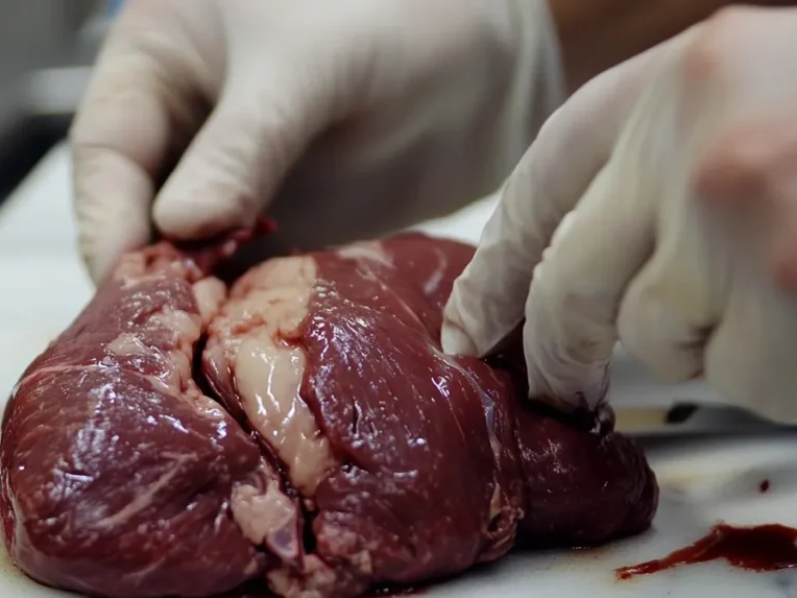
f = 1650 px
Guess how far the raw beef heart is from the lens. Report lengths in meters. 0.401 m
